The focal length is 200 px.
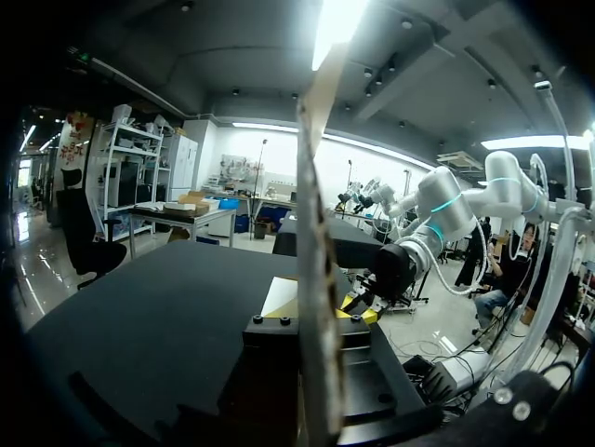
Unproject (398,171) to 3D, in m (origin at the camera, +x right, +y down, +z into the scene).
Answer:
(2.536, -1.611, 4.807)

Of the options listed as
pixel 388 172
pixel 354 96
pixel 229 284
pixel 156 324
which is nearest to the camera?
pixel 156 324

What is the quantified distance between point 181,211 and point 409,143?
511.0 cm

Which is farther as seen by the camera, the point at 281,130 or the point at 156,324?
the point at 281,130

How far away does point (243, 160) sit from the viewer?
4463 mm

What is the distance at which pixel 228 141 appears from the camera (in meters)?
4.361

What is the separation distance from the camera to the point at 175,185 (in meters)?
3.102

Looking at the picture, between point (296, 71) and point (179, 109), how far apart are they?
8.794 feet

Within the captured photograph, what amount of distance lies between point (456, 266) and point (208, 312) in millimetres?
5162

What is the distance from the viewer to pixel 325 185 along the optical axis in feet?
15.244

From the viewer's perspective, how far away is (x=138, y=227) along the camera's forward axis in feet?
7.668

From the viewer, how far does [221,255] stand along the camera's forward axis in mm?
649

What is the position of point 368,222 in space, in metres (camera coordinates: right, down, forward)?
(1.372, -0.181, 4.164)

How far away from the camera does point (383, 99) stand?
2.638 meters

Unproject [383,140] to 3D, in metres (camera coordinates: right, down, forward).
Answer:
(1.885, -2.201, 4.160)

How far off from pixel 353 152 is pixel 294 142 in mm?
1535

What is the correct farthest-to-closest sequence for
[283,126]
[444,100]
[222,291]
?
[283,126] → [444,100] → [222,291]

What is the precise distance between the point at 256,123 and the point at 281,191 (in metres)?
1.800

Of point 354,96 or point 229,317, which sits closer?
point 229,317

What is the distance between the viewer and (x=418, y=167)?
15.880ft

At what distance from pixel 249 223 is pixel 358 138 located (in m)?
3.222

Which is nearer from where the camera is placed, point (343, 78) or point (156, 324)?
point (156, 324)

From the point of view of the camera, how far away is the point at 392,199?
1368 mm
